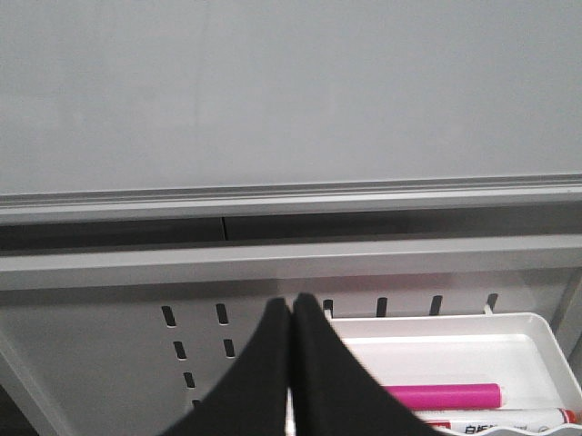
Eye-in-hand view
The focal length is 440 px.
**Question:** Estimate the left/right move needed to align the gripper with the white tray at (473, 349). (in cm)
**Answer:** right by 13.5 centimetres

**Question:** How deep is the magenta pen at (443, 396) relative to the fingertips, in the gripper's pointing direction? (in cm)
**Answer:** 13.6 centimetres

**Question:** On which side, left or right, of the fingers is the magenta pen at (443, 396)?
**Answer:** right

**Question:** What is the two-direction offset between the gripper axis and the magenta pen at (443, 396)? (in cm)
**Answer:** right by 10.0 centimetres, down by 15.1 centimetres

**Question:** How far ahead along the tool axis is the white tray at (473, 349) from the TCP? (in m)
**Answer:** 0.176 metres

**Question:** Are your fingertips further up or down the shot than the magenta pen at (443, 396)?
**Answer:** up

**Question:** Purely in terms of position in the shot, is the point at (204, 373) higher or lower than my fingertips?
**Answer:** lower

